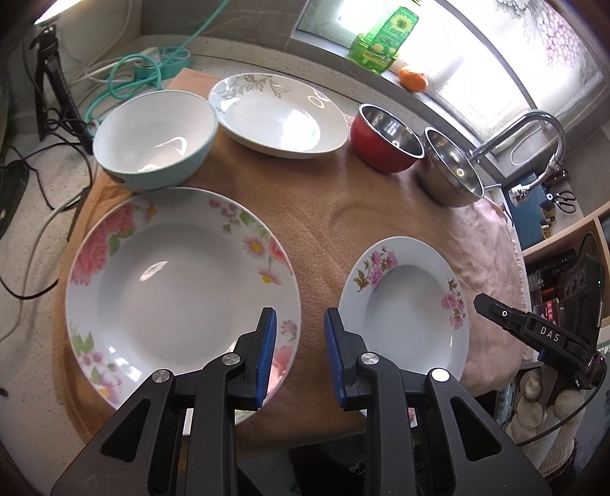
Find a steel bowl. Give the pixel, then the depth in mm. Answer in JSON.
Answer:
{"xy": [451, 174], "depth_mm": 265}

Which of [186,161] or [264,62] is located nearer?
[186,161]

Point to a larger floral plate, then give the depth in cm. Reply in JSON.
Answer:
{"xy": [175, 289], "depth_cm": 16.5}

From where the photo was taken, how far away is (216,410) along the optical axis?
5.3 centimetres

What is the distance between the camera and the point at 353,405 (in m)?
0.066

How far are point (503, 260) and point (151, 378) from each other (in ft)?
2.073

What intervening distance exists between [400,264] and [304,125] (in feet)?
0.711

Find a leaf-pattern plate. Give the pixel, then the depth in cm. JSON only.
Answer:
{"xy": [278, 114], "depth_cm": 27.7}

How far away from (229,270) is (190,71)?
321 mm

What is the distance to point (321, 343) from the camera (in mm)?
194

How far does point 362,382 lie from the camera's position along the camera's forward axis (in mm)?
70

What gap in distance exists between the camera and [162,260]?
0.541 ft

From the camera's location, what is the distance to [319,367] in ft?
0.610

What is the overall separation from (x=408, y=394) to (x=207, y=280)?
16.0 centimetres

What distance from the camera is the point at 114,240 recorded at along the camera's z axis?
138 mm

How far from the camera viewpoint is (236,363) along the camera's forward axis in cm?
7.5

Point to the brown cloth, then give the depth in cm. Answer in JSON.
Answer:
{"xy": [331, 213], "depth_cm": 24.5}

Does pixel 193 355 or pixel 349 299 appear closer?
pixel 193 355

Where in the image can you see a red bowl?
(385, 137)

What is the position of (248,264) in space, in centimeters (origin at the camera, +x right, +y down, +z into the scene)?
(-4.0, 0.8, 17.7)

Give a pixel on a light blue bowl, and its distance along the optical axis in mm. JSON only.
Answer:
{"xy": [152, 137], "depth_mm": 167}

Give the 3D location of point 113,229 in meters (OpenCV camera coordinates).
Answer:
(-0.142, -0.019, 0.136)
